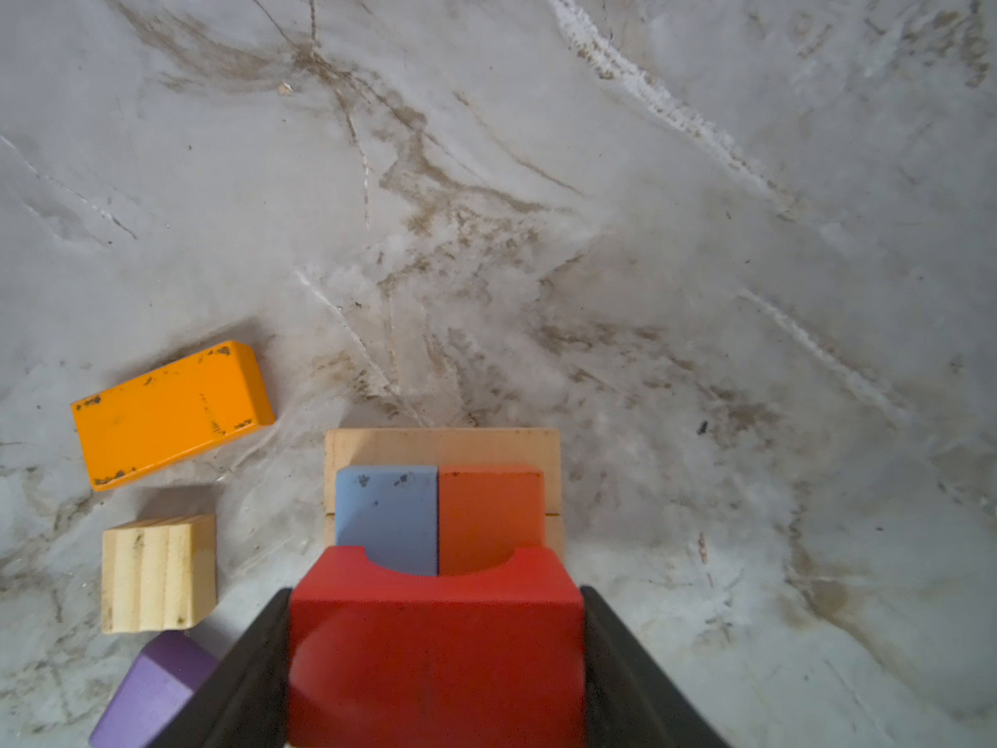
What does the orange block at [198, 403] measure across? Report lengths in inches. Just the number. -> 1.2
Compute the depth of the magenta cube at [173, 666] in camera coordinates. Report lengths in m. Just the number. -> 0.132
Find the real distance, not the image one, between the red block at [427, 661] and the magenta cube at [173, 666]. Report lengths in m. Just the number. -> 0.103
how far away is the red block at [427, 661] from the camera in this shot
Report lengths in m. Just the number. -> 0.080
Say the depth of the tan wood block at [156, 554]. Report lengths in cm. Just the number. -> 13.4
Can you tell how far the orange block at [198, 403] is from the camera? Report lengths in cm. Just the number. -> 13.8
